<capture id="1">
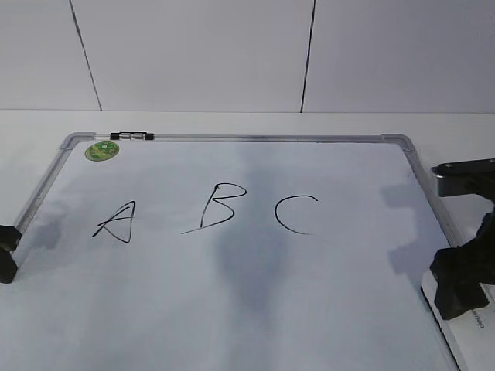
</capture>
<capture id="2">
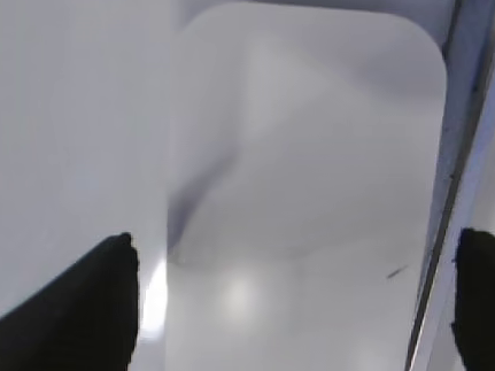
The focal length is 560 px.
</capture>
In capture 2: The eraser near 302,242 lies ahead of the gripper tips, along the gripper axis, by 1.9 cm.
